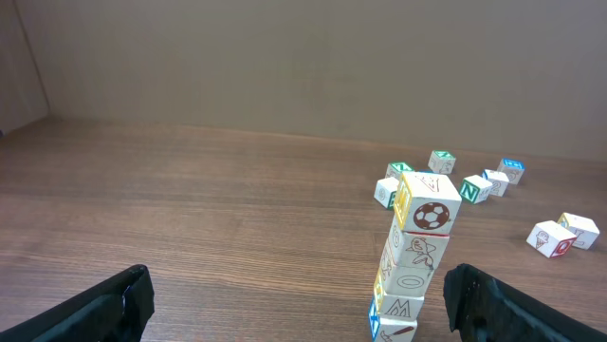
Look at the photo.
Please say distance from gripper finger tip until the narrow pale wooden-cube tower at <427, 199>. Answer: approx. 120 mm
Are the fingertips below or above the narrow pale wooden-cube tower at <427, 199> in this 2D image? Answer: below
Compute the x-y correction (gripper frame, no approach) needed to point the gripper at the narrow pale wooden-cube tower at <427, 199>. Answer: right by 75 mm / down by 25 mm
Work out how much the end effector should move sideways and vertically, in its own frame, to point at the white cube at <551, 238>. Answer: right by 289 mm / down by 155 mm
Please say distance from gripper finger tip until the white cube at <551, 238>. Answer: approx. 392 mm
